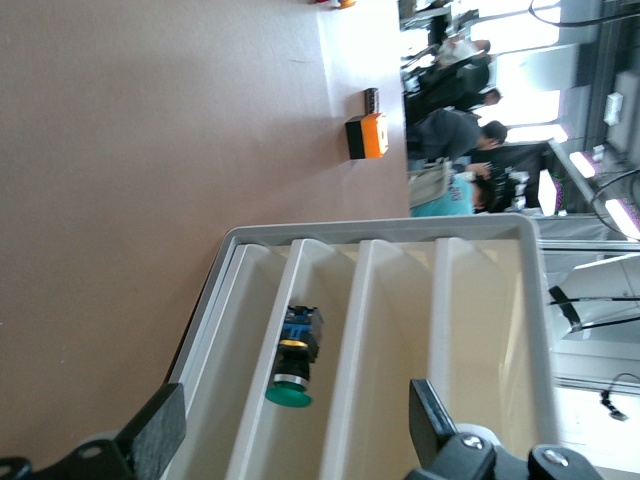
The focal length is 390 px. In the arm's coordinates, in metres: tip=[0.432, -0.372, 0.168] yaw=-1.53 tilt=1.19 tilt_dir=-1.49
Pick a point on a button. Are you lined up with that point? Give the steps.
Button: pixel (294, 358)
Where the gripper would land if lowered vertically: (35, 348)
Gap right in the picture ≈ 0.133 m
Gap up in the picture ≈ -0.038 m
Picture right, in the arm's axes = (cos(yaw), sin(yaw)) = (cos(-1.53), sin(-1.53)) = (0.041, -0.999)
Picture up, in the arm's axes = (-sin(yaw), cos(yaw)) = (0.999, 0.041)
Move = gap right × picture right + gap up × picture up = 0.133 × (0.041, -0.999) + (-0.038) × (0.999, 0.041) = (-0.033, -0.134) m
Goal = tip + move = (0.432, -0.372) + (-0.033, -0.134) = (0.399, -0.506) m
Length of the move = √((-0.033)² + (-0.134)²) = 0.138 m
Lined up (within 0.02 m)? 0.138 ≥ 0.02, so no
